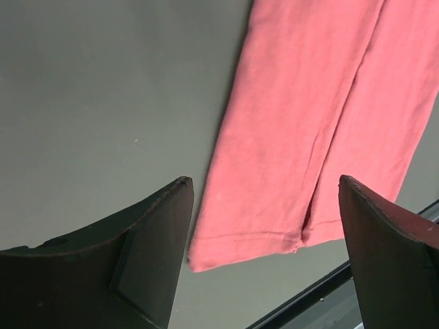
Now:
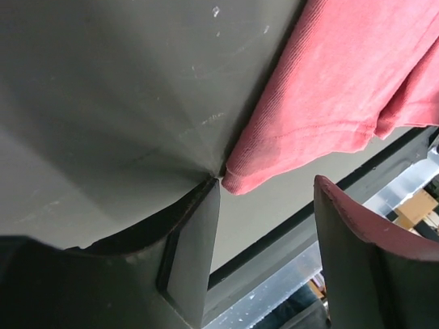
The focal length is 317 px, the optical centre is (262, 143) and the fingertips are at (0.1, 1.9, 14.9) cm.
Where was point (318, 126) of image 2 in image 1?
[244, 234]
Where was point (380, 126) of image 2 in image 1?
[303, 236]
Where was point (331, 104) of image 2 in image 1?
[247, 221]
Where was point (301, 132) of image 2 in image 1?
[230, 237]
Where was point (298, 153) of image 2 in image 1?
[235, 250]
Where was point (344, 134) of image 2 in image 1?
[272, 240]
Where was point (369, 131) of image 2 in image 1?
[295, 239]
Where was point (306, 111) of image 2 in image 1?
[227, 225]
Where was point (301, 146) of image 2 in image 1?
[235, 246]
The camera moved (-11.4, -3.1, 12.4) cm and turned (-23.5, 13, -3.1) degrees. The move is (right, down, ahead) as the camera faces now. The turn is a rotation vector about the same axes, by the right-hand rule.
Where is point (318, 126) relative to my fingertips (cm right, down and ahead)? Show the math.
Same point in image 1: (244, 234)
Lens distortion: small
Corrected for the turn = (244, 234) rotated by (23.5, -13, 3.1) degrees = (169, 99)
Shift in x = 169 - 318 = -149 px
Pixels from centre = 169 - 262 = -93 px
Depth = (focal length * move right - pixels from centre * move ahead) / shift = (317 * (-11.4) - (-93) * 12.4) / (-149) = (-3613.8 - (-1153.2)) / (-149) = -2460.6 / (-149) = 16.5 cm
Right of the camera = (x - centre x) * depth / focal length = (318 - 262) * 16.5 / 317 = 2.9 cm
Down from the camera = (y - centre y) * depth / focal length = (126 - 143) * 16.5 / 317 = -0.9 cm
From the fingertips = (right, down, depth) - fingertips = (2.9, -0.9, 16.5) - (0.1, 1.9, 14.9) = (2.8, -2.8, 1.6) cm
Between the fingers? no
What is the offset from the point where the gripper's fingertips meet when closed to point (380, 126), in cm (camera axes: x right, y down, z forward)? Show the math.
Same point in image 1: (303, 236)
Lens distortion: small
Corrected for the turn = (303, 236) rotated by (23.5, -13, 3.1) degrees = (228, 103)
Shift in x = 228 - 380 = -152 px
Pixels from centre = 228 - 262 = -34 px
Depth = (focal length * move right - pixels from centre * move ahead) / shift = (317 * (-11.4) - (-34) * 12.4) / (-152) = (-3613.8 - (-421.6)) / (-152) = -3192.2 / (-152) = 21.0 cm
Right of the camera = (x - centre x) * depth / focal length = (380 - 262) * 21.0 / 317 = 7.8 cm
Down from the camera = (y - centre y) * depth / focal length = (126 - 143) * 21.0 / 317 = -1.1 cm
From the fingertips = (right, down, depth) - fingertips = (7.8, -1.1, 21.0) - (0.1, 1.9, 14.9) = (7.7, -3.0, 6.1) cm
Between the fingers? no
